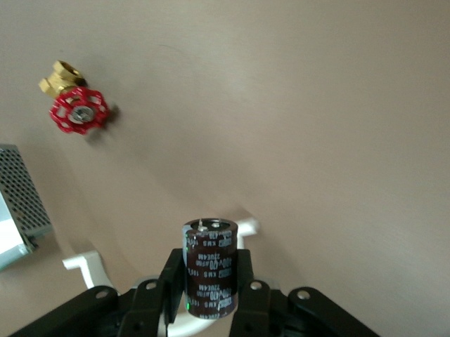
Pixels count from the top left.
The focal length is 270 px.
How wide is the electrolytic capacitor from the gripper's point of view?
1.0 inches
For the electrolytic capacitor and the grey perforated metal box, which is farther from the camera?
The grey perforated metal box
How long would the electrolytic capacitor be if I held it up to a ruler?
2.0 inches
Give the 3D distance separating the red-handled valve at (79, 112) and the electrolytic capacitor at (209, 266).
8.0 inches
